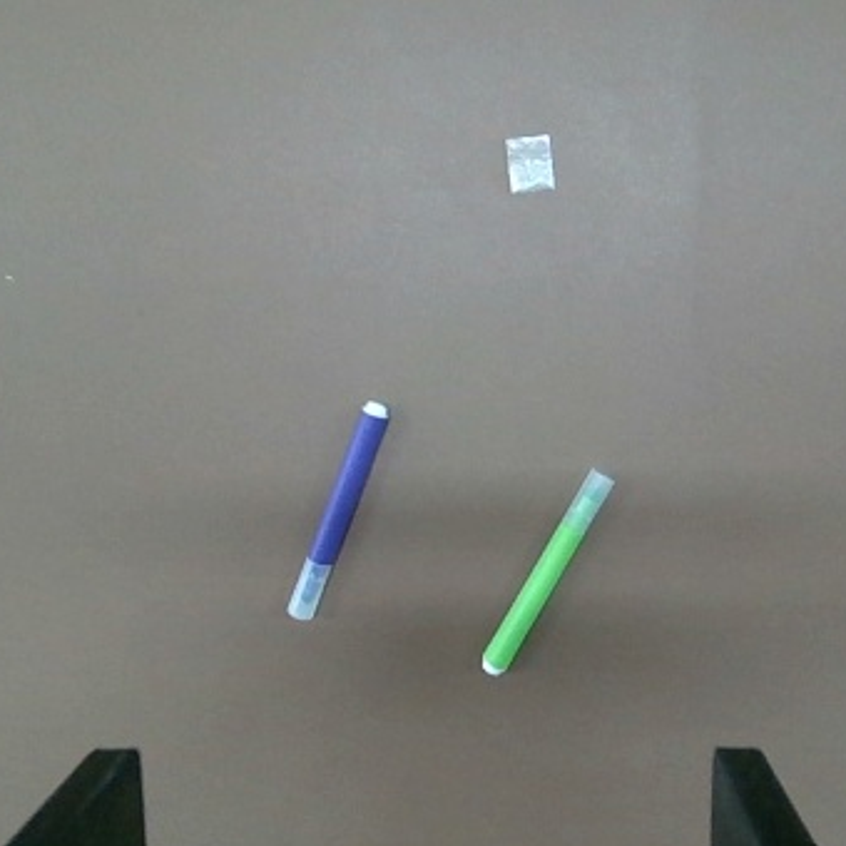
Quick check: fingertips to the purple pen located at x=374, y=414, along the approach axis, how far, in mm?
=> 380 mm
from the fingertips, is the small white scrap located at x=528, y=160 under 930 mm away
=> Yep
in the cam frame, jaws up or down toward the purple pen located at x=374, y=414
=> Up
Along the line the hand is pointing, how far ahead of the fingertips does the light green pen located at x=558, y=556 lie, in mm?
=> 373 mm
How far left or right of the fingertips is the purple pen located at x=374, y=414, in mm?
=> Left by 55 mm
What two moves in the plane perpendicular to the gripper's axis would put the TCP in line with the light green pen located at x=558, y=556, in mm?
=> Right by 48 mm and down by 54 mm
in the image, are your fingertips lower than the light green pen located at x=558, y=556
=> Yep
